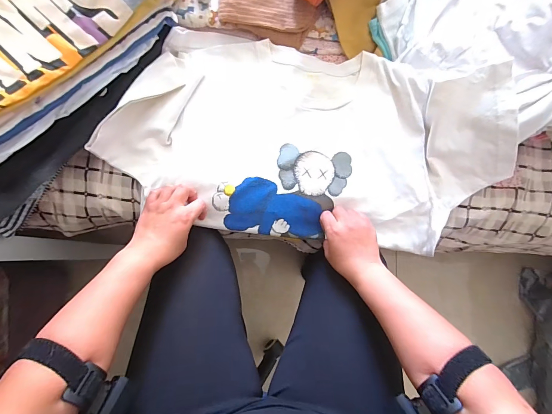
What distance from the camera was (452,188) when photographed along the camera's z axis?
0.500 meters

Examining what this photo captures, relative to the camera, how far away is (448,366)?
0.300 meters

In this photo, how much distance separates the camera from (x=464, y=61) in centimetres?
45.8

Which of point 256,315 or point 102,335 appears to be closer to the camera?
point 102,335

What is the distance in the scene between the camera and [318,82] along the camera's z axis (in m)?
0.486

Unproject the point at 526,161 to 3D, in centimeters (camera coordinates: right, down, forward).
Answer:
(43.3, -7.7, 53.2)

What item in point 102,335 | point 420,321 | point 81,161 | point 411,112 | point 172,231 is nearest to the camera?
point 102,335

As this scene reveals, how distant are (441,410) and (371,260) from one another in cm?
19.6

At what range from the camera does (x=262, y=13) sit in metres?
0.455

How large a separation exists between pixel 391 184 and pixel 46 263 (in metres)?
0.762

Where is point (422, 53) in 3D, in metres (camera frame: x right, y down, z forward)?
(0.222, -0.232, 0.468)

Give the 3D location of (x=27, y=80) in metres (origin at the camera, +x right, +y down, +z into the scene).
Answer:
(-0.288, -0.146, 0.332)

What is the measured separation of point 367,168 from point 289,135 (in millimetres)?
139

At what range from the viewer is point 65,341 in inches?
10.45

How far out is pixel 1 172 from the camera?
1.105ft

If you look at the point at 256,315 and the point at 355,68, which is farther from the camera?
the point at 256,315

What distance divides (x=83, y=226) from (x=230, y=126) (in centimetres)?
29.3

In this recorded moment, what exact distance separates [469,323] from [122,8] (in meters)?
1.390

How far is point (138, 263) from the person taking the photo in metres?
0.354

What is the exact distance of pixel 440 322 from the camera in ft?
1.102

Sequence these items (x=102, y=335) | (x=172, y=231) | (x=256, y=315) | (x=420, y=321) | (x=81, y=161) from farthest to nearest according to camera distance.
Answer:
(x=256, y=315) → (x=81, y=161) → (x=172, y=231) → (x=420, y=321) → (x=102, y=335)

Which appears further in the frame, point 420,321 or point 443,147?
point 443,147

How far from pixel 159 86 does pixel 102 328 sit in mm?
335
